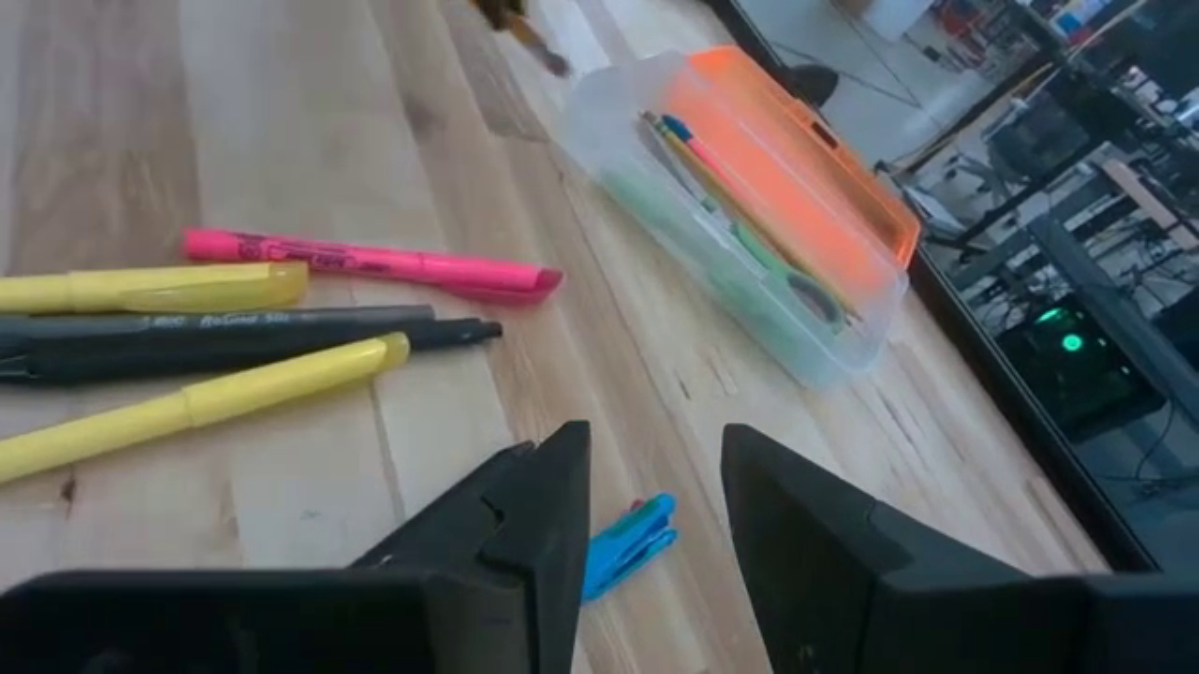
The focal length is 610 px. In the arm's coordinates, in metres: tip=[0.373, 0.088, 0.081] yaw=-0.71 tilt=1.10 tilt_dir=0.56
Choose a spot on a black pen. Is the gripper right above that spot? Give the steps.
Black pen: pixel (225, 339)
Going straight down, the gripper lands at: (460, 588)
Offset right in the picture ≈ -0.082 m
Offset up in the picture ≈ 0.056 m
Picture right, in the arm's axes = (cos(yaw), sin(yaw)) = (cos(-0.71), sin(-0.71)) = (0.758, -0.652)
Picture up, in the arm's axes = (-sin(yaw), cos(yaw)) = (0.652, 0.758)
Move = offset right × picture right + offset up × picture up = -0.082 × (0.758, -0.652) + 0.056 × (0.652, 0.758) = (-0.026, 0.096) m
Target = tip + move = (0.373, 0.088) + (-0.026, 0.096) = (0.347, 0.184) m
Distance to move = √((-0.026)² + 0.096²) = 0.099 m
Lined up (within 0.02 m)? 0.099 ≥ 0.02, so no
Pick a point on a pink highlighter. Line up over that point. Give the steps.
Pink highlighter: pixel (375, 263)
Going straight down, the gripper lands at: (460, 588)
Offset right in the picture ≈ -0.050 m
Offset up in the picture ≈ 0.106 m
Picture right, in the arm's axes = (cos(yaw), sin(yaw)) = (cos(-0.71), sin(-0.71)) = (0.758, -0.652)
Picture up, in the arm's axes = (-sin(yaw), cos(yaw)) = (0.652, 0.758)
Move = offset right × picture right + offset up × picture up = -0.050 × (0.758, -0.652) + 0.106 × (0.652, 0.758) = (0.031, 0.113) m
Target = tip + move = (0.373, 0.088) + (0.031, 0.113) = (0.404, 0.201) m
Distance to move = √(0.031² + 0.113²) = 0.117 m
Already lined up (within 0.02 m)? 0.117 ≥ 0.02, so no
